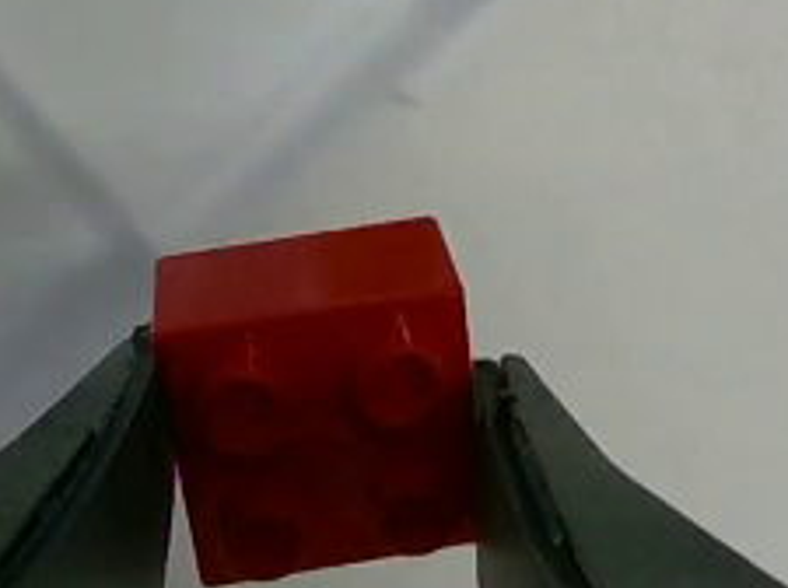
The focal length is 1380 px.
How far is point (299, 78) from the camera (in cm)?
31.7
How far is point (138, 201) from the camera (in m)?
0.30
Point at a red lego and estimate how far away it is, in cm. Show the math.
Location: (309, 358)
Edges: (297, 240), (346, 566)
Span in the image = sqrt((346 - 297)^2 + (566 - 240)^2) = 330 px
Physical span: about 3.6 cm
Distance from the camera = focal length * physical span / span in the image = 1380 * 3.6 / 330 = 15.1 cm
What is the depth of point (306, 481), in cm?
14.6
